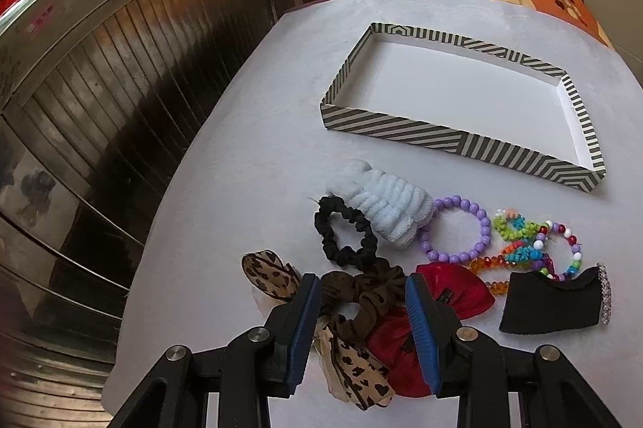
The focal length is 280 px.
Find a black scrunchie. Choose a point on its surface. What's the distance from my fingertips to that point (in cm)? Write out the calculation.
Where the fingertips would meet: at (363, 281), depth ≈ 13.1 cm
Black scrunchie: at (362, 260), depth ≈ 20.4 cm
Ahead = object depth − fingertip depth = 20.4 − 13.1 = 7.3 cm
Right of the fingertips ≈ 0.0 cm
Down from the fingertips ≈ 0.3 cm
Total distance = √(ahead² + right² + down²) = √(7.3² + 0.0² + 0.3²) = 7.3 cm
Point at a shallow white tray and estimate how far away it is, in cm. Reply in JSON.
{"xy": [416, 85], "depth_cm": 34.0}
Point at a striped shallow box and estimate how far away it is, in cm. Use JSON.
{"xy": [344, 119], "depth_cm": 28.4}
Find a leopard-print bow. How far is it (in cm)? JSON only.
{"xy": [355, 375], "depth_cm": 15.7}
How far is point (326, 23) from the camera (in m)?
0.418
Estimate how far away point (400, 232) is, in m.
0.210
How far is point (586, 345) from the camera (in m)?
0.178
